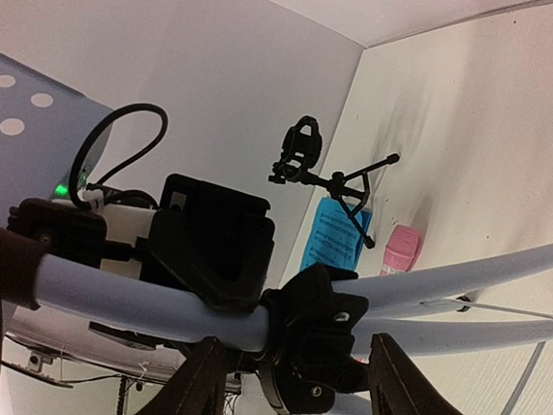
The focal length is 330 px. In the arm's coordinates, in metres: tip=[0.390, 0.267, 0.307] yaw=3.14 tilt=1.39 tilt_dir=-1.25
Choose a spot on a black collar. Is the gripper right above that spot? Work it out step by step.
Black collar: pixel (310, 323)
Where the gripper would land: (348, 357)
Gap right in the image: about -0.004 m
Gap up in the image: about 0.013 m
Image right, in the arm's axes = (cos(yaw), sin(yaw)) = (cos(3.14), sin(3.14)) = (-1.000, 0.002)
Image up, in the arm's axes = (-sin(yaw), cos(yaw)) = (-0.002, -1.000)
Move = gap right * image right + gap up * image up = -0.004 * (-1.000, 0.002) + 0.013 * (-0.002, -1.000) = (0.004, -0.013) m
Goal = tip + move = (0.390, 0.267) + (0.004, -0.013) = (0.394, 0.254) m
Distance to move = sqrt(0.004^2 + (-0.013)^2) = 0.014 m
Lined up (within 0.02 m)? 0.014 < 0.02, so yes
